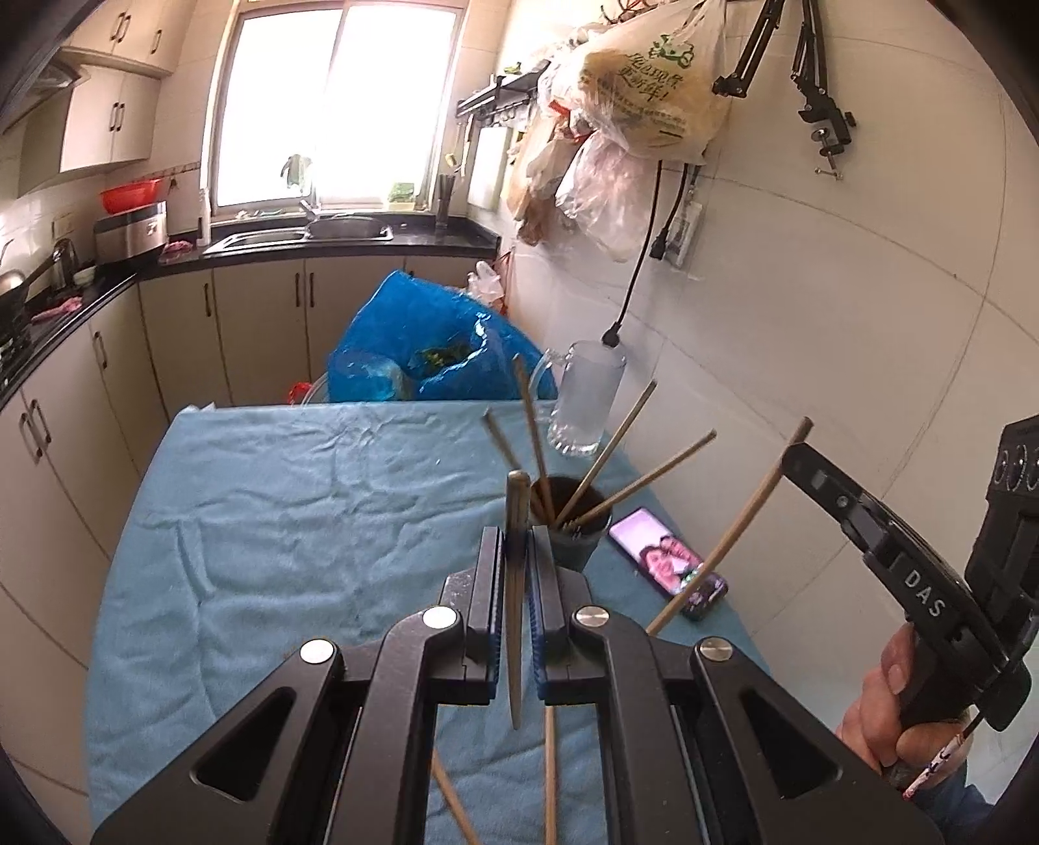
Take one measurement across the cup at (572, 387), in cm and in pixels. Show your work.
Physical size ≈ 16.4 cm
Edge pixels: (553, 446), (588, 340)
Size in pixels = sqrt((588 - 553)^2 + (446 - 340)^2) = 112 px
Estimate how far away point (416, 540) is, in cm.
41.0
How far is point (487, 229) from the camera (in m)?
1.48
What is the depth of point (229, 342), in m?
1.21
